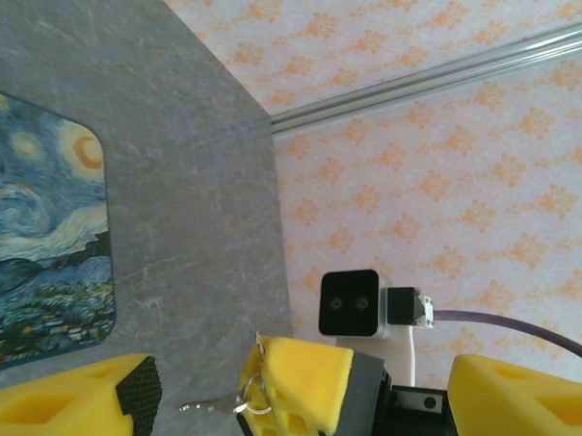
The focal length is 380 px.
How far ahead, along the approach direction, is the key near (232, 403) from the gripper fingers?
1.5 inches
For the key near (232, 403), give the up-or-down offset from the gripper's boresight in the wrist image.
2.3 inches down
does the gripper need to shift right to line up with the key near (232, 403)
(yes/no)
no
